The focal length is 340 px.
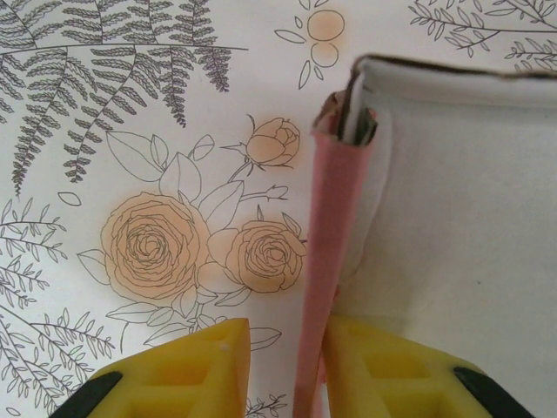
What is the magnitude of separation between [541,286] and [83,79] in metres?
0.172

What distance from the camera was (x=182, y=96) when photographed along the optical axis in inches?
4.75

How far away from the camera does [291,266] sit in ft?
0.396

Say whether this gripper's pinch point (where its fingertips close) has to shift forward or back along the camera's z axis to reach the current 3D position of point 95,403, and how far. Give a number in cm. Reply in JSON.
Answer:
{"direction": "back", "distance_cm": 3.8}

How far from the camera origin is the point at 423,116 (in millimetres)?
104

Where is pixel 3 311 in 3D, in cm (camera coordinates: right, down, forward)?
(-10.5, 3.8, 12.7)

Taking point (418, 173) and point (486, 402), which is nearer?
point (486, 402)

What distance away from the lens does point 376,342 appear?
0.243 feet

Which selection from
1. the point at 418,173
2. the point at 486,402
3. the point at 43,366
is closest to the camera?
the point at 486,402

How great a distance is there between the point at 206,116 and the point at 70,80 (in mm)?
52

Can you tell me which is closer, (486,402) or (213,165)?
(486,402)

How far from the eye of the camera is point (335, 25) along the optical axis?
117mm

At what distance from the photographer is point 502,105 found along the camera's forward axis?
0.340 feet

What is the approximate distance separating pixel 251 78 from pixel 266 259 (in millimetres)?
64

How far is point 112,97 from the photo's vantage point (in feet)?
0.401

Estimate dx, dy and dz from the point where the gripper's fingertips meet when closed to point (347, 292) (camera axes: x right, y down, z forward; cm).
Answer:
(2.0, -0.7, 1.7)

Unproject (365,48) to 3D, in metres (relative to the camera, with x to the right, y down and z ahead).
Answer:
(0.029, -0.056, 0.116)

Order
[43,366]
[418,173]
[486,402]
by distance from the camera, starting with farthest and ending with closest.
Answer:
[43,366], [418,173], [486,402]

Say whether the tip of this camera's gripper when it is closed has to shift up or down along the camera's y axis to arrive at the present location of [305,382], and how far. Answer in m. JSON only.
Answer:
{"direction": "down", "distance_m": 0.020}

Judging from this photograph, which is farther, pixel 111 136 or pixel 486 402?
pixel 111 136

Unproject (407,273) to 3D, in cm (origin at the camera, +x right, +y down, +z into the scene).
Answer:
(4.1, 2.1, 10.9)

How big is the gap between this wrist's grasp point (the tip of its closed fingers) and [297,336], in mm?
30

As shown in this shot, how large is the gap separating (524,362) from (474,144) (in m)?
0.073

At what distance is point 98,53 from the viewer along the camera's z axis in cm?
12.2

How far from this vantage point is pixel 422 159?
0.106 meters
